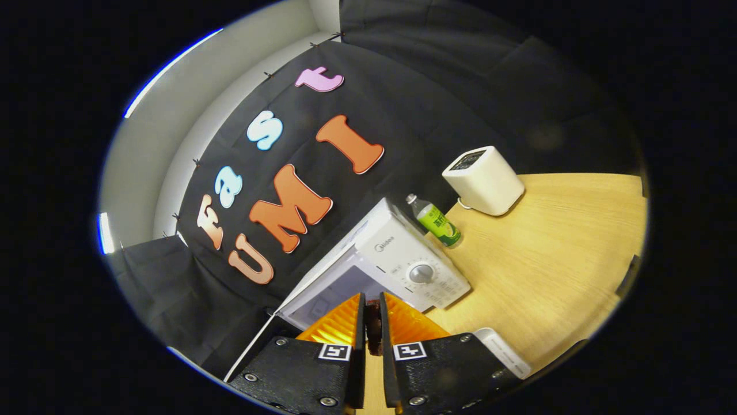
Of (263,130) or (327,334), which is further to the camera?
(263,130)

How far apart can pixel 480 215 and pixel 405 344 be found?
51.6 centimetres

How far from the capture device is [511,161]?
63.6cm

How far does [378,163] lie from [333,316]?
2.266 feet

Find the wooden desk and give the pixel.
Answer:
(553, 248)

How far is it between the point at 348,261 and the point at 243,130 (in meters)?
0.979

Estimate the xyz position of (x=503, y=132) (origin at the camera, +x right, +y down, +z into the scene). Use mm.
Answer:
(591, -395, 580)

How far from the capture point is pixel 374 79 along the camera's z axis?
0.649 meters

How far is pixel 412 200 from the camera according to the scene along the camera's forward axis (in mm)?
473

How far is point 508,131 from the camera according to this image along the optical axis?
551mm

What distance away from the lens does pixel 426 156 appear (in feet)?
2.282

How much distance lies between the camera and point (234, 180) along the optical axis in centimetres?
76.2

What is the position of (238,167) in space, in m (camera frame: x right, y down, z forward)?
(-0.687, -0.263, 0.757)

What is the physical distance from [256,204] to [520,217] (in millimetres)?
994

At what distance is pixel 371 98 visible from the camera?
673mm

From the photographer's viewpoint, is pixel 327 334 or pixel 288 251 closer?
pixel 327 334

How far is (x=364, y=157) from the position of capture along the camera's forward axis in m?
0.718

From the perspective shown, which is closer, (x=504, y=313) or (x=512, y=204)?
(x=504, y=313)
